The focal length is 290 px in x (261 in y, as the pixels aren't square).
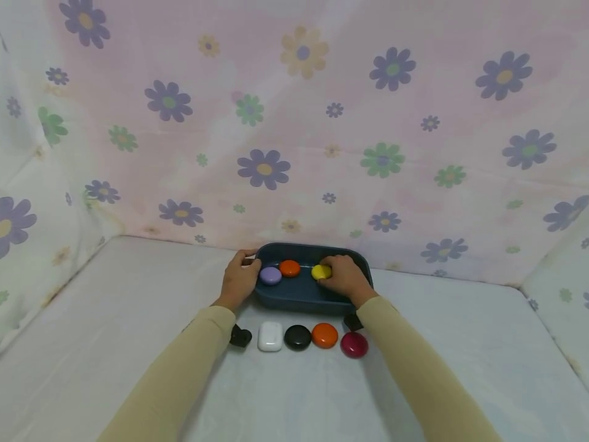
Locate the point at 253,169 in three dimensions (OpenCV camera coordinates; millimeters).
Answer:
(-77, -106, 547)

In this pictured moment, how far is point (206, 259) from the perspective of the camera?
2.218 ft

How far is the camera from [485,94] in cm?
43.2

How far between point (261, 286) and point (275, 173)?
10.54 inches

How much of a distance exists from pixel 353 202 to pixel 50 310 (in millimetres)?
625

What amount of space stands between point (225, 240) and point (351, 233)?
0.300 meters

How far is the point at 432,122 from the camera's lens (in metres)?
0.466

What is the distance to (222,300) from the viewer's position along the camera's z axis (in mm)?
520

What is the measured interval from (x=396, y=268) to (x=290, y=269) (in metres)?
0.258

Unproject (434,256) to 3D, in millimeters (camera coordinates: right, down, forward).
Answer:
(323, 92, 676)

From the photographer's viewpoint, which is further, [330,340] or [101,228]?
[101,228]

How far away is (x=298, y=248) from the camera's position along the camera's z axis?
2.245 feet

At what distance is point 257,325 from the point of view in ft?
1.792

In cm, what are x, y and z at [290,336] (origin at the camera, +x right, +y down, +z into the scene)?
(-0.8, 23.9, 54.6)

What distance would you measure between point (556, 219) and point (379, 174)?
0.360 metres

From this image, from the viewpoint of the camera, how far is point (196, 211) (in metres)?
0.646

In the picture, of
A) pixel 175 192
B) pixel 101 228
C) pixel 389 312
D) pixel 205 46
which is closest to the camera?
pixel 205 46

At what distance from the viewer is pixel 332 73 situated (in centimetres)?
42.1

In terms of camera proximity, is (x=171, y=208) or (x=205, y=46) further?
(x=171, y=208)

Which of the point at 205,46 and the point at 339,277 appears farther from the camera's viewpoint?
the point at 339,277

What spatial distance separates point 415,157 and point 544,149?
19.4cm

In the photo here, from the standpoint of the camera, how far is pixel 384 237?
653 mm

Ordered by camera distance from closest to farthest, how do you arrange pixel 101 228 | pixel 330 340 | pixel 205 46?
1. pixel 205 46
2. pixel 330 340
3. pixel 101 228
